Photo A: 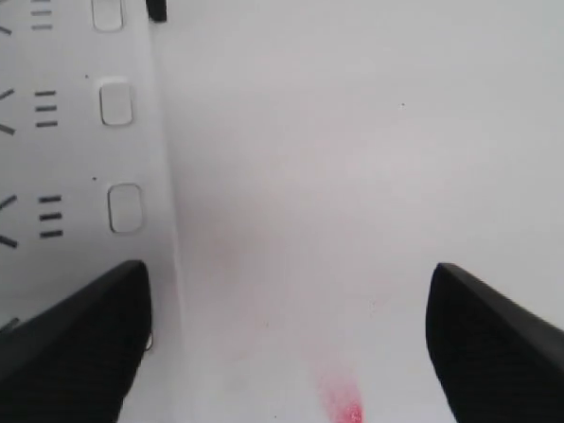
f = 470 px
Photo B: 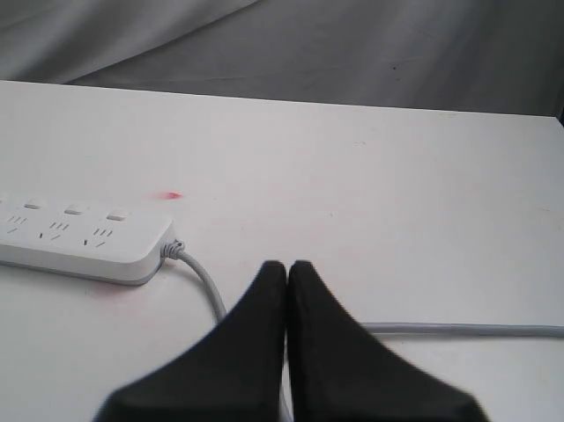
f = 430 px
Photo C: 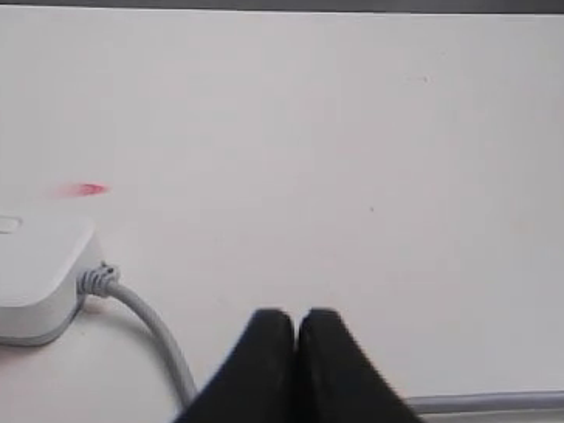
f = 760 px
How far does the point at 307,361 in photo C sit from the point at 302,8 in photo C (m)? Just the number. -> 1.18
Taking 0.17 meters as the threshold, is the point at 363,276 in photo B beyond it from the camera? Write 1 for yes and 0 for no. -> 1
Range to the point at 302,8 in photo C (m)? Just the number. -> 1.23
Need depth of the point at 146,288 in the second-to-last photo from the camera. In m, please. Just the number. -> 0.36
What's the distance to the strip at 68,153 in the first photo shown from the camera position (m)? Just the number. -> 0.17
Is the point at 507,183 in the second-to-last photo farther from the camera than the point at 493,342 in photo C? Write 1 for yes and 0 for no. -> 1
